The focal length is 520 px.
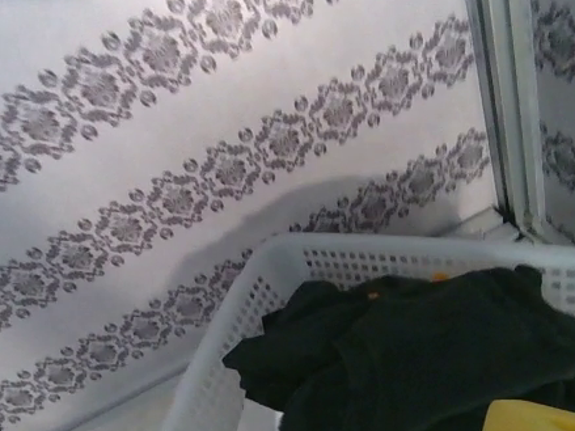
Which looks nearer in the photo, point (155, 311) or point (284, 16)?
point (284, 16)

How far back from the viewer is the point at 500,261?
448 mm

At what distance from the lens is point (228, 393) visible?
0.475 m

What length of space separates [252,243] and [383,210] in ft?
0.503

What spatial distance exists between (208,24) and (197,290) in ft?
0.950

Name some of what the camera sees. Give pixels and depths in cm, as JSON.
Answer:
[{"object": "black shirt", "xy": [409, 397], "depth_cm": 33.2}]

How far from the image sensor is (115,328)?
569 millimetres

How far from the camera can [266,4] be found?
0.426 metres

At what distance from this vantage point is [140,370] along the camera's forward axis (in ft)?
2.025

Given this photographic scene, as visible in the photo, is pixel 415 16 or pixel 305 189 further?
pixel 305 189

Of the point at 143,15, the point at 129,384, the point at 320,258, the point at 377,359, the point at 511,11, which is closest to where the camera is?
the point at 377,359

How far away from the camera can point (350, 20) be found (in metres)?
0.457

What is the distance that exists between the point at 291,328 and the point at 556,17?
33.0cm

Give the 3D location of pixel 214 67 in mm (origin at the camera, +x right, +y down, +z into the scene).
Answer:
(-63, -127, 441)

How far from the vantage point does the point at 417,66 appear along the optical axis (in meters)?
0.504

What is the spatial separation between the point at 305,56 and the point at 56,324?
0.380 metres

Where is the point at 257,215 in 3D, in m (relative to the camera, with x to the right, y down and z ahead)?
(-0.033, 0.000, 0.545)

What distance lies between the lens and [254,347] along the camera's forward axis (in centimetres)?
42.5
